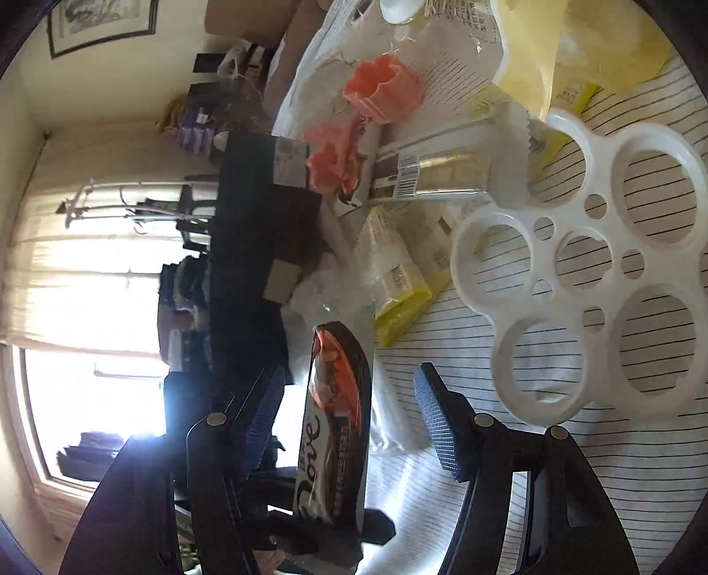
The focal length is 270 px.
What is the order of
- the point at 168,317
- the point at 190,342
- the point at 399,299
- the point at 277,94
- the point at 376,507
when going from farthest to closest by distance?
the point at 168,317, the point at 190,342, the point at 277,94, the point at 376,507, the point at 399,299

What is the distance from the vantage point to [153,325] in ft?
4.863

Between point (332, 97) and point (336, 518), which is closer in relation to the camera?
point (336, 518)

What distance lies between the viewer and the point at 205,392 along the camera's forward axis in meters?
0.163

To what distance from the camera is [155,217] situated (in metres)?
1.226

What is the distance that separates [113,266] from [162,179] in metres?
0.736

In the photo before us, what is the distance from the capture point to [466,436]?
66 millimetres

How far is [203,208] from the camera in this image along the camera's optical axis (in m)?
1.553

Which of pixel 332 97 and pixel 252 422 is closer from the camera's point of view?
pixel 252 422

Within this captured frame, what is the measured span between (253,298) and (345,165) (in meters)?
0.175

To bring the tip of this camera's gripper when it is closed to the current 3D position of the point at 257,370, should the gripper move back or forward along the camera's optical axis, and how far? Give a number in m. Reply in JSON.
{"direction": "forward", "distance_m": 0.142}

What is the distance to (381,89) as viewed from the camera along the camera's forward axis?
12.6cm

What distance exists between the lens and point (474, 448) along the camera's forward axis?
0.063 m

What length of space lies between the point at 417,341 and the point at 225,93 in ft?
6.641

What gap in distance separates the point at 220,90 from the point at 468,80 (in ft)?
6.366

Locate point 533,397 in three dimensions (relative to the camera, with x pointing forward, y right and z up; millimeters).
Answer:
(71, 62, -35)

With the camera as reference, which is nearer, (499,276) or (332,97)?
(499,276)

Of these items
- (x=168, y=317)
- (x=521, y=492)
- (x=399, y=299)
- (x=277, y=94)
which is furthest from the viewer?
(x=168, y=317)

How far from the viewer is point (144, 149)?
1.405 meters

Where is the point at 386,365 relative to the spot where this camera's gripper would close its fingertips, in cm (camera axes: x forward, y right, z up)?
(2.7, 2.2, -0.6)

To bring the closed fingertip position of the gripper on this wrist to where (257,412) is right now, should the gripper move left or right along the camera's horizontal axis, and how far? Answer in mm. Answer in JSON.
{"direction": "left", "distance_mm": 31}

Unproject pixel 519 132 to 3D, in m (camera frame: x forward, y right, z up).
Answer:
(0.062, 0.054, 0.051)

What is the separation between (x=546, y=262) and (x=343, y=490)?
0.106m

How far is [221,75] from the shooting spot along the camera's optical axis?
97.2 cm

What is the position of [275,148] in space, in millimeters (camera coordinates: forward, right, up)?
(327, -100, 199)

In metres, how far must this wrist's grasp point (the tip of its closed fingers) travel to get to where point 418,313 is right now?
0.043

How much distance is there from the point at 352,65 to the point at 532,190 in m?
0.219
